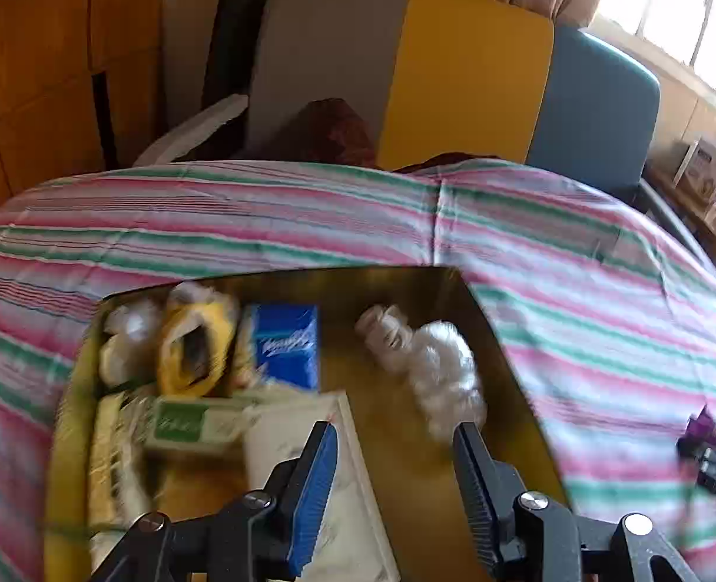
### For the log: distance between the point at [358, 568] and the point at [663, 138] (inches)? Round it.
62 inches

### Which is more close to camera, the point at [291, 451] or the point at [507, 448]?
The point at [291, 451]

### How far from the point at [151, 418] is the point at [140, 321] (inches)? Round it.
3 inches

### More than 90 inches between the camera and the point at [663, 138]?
No

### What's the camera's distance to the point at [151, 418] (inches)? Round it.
7 inches

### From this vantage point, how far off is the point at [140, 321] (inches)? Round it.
9 inches

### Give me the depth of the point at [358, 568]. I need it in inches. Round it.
5 inches

